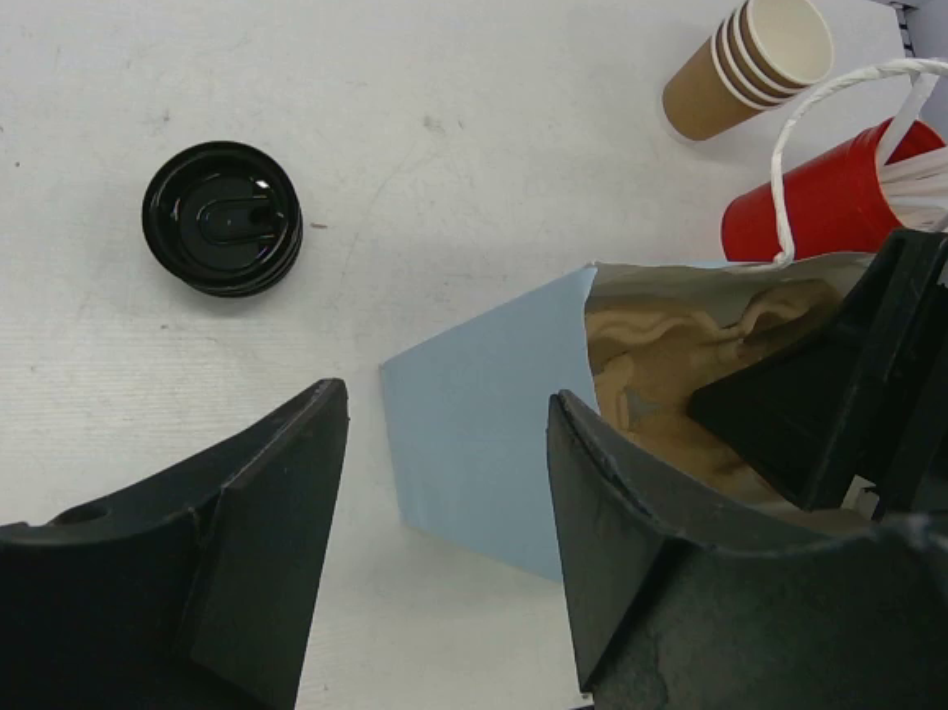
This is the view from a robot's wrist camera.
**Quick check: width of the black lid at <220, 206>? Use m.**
0.090 metres.

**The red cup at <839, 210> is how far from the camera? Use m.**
0.491 metres.

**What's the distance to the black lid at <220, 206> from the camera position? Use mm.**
393 millimetres.

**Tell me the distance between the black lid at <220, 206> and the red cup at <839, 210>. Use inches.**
17.7 inches.

